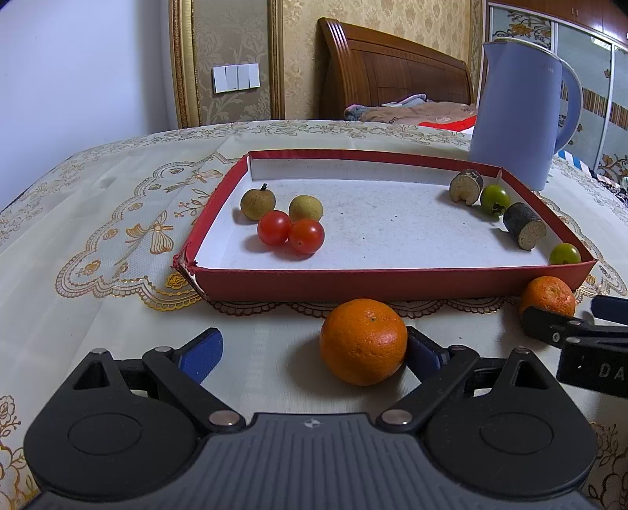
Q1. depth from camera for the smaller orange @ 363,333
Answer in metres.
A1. Around 0.118 metres.

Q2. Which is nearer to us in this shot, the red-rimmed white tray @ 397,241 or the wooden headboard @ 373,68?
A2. The red-rimmed white tray.

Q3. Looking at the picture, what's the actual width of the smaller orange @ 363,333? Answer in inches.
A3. Around 1.5 inches.

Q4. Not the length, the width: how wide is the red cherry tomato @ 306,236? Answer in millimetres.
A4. Around 25 millimetres.

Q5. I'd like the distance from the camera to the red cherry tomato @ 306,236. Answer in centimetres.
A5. Around 20.3 centimetres.

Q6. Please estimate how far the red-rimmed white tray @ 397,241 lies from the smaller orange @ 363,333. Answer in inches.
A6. Around 5.1 inches.

